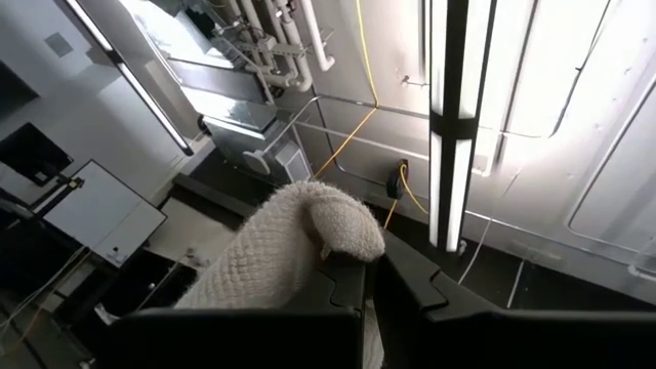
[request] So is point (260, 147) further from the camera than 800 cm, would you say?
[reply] Nope.
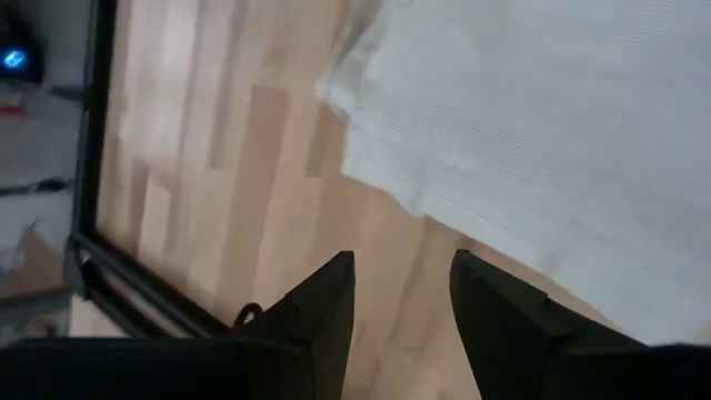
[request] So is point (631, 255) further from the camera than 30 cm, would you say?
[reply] Nope.
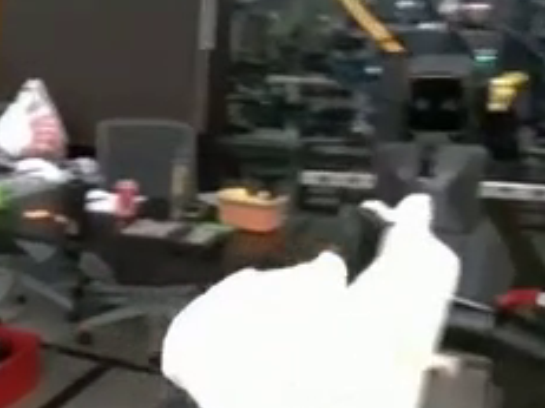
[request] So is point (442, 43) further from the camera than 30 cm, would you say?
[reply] Yep.
